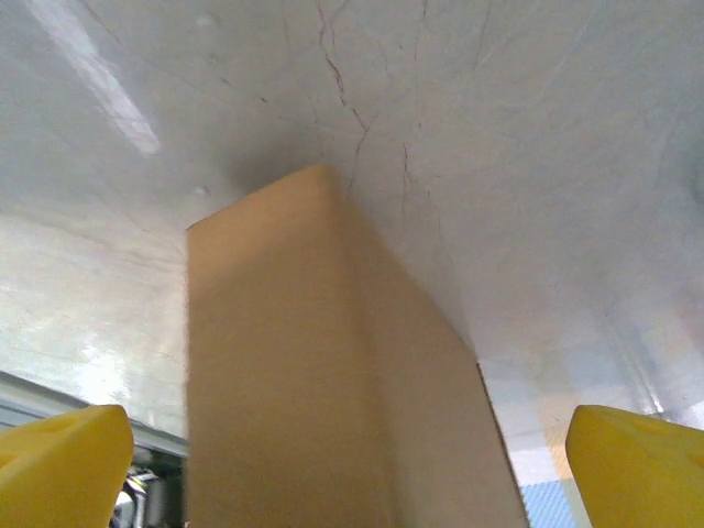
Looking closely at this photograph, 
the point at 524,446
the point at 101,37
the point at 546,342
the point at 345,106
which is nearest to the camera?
the point at 101,37

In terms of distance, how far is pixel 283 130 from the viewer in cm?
13.4

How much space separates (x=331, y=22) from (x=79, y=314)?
18.4cm

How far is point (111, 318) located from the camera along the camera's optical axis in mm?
218

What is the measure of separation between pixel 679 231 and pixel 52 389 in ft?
1.275

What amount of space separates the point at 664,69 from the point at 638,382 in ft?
1.619

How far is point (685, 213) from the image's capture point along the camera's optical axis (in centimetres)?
20.5

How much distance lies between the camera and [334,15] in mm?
106

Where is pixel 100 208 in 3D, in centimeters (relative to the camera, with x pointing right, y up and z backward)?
(-8.7, 2.0, -15.2)

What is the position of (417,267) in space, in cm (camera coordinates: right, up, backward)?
(3.5, -0.1, -21.5)

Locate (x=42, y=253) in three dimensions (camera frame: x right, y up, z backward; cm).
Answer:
(-11.9, 0.5, -16.8)

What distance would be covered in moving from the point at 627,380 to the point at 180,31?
56.2 centimetres

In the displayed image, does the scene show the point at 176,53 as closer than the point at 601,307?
Yes

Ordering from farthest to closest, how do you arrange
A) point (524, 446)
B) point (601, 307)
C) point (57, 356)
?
point (524, 446)
point (601, 307)
point (57, 356)

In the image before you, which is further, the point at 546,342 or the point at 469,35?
the point at 546,342

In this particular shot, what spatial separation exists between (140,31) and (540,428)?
781mm

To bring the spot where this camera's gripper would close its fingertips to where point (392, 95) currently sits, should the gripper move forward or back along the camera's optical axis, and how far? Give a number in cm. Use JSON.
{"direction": "forward", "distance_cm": 3.5}

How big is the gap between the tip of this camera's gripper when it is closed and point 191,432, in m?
0.040

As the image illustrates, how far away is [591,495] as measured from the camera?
0.086 m

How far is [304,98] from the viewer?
12.5cm

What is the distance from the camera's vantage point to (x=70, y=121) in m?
0.121

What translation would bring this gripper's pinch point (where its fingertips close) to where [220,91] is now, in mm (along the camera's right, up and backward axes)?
(-36, 83, -27)

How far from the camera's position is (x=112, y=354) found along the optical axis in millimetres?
254

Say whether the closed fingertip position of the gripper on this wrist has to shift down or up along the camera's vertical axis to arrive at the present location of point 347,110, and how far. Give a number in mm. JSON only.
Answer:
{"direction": "up", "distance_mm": 82}

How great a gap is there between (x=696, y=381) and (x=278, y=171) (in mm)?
645

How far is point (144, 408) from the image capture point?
348 mm

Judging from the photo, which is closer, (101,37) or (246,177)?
(101,37)
